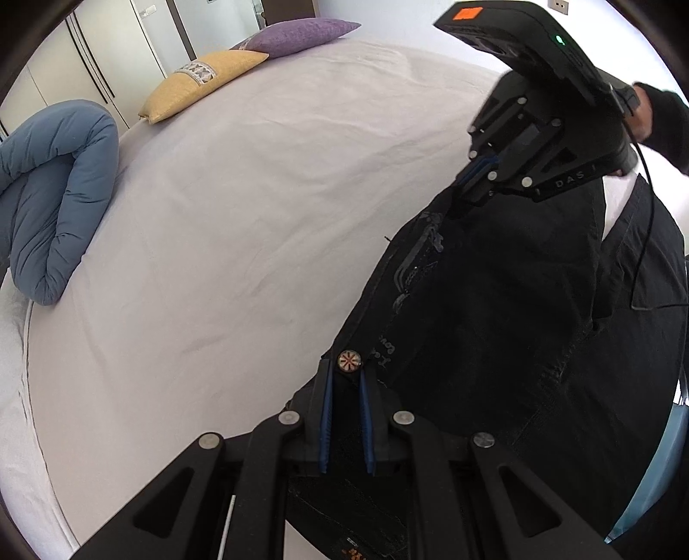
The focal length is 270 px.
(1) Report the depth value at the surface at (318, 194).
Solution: 10.1 in
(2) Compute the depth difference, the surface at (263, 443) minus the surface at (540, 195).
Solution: -2.4 in
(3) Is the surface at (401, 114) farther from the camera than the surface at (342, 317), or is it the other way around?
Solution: The surface at (401, 114)
